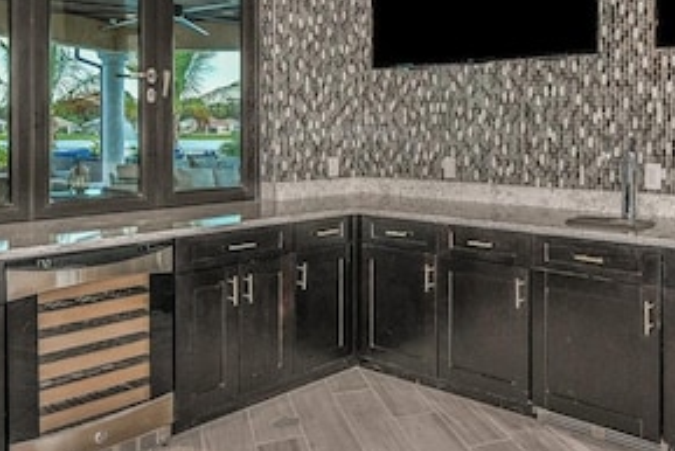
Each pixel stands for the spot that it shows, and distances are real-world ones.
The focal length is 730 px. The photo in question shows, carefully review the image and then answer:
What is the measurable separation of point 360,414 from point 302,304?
66cm

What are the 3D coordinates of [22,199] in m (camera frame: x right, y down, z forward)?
(-1.36, -0.14, 3.66)

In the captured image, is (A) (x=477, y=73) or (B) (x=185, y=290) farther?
(A) (x=477, y=73)

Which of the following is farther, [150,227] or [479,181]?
[479,181]

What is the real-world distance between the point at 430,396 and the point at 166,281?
138cm

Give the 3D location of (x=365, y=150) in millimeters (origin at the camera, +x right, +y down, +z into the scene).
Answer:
(198, -493, 4820)

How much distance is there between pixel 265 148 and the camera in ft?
14.7

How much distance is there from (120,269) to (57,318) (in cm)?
28

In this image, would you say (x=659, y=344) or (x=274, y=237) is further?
(x=274, y=237)

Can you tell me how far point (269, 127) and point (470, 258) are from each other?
5.13 ft

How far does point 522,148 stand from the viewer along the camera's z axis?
3.91 meters

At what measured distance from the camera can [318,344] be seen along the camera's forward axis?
403 cm

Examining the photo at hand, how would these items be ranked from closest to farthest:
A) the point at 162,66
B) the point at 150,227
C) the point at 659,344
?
the point at 659,344
the point at 150,227
the point at 162,66

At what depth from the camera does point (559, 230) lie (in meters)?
3.15

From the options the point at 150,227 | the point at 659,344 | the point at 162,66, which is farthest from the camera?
the point at 162,66

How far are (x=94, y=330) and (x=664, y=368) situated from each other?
2.25m

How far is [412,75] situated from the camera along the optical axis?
449 cm

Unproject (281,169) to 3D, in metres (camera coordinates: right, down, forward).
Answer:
(-0.31, -0.35, 4.53)

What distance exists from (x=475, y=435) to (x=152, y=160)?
217cm

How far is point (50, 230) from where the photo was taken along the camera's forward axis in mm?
3420

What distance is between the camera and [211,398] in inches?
141

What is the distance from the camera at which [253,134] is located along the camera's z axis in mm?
4459

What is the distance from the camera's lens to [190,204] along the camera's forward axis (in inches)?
167
